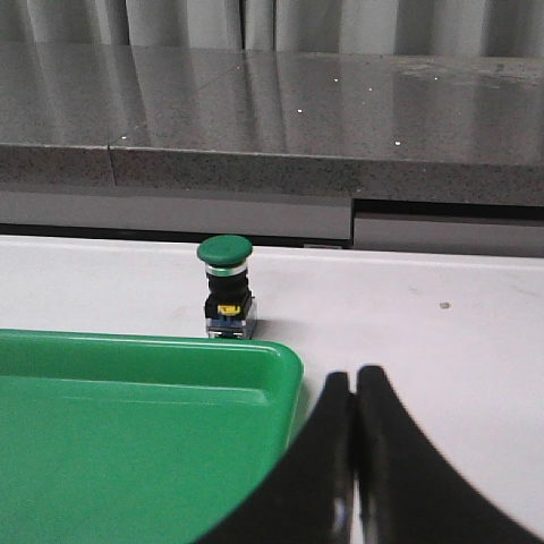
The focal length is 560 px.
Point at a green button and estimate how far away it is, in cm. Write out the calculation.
Location: (226, 249)
Edge pixels: (197, 250), (252, 250)
Size in the image = 252 - 197 = 55 px
Real size ≈ 3.7 cm
Depth = focal length · real size / size in the image = 560 · 3.7 / 55 = 37.7 cm
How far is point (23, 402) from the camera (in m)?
0.357
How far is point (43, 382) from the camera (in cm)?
37.5
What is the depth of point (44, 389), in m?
0.369
